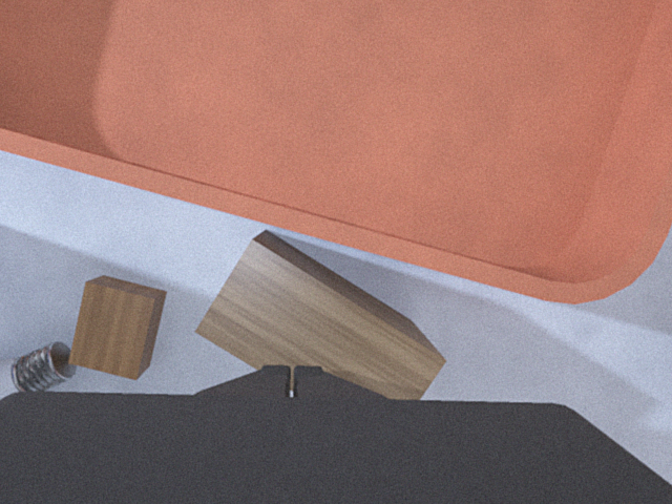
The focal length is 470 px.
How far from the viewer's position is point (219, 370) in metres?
0.202

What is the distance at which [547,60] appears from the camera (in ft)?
0.636

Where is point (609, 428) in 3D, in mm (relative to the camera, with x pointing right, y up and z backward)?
(118, -77, -216)

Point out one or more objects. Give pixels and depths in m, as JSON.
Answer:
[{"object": "bulb", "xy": [5, 379], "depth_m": 0.174}, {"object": "block", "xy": [316, 322], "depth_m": 0.150}]

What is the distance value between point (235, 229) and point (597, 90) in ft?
0.509

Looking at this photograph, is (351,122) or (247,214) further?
(351,122)

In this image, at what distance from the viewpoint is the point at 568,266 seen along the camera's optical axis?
0.615 feet

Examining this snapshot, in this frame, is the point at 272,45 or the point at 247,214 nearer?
the point at 247,214

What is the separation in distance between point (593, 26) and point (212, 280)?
18.3cm

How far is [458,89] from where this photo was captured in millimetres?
193

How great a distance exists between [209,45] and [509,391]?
191 mm

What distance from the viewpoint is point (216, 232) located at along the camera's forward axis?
196 millimetres

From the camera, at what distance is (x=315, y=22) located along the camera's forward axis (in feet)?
0.611

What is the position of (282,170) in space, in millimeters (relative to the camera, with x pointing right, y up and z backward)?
(-22, 33, -192)

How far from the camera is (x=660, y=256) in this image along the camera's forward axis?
0.209 metres

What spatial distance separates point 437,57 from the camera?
19.1 centimetres

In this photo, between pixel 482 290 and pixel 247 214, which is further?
pixel 482 290

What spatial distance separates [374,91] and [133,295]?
124mm
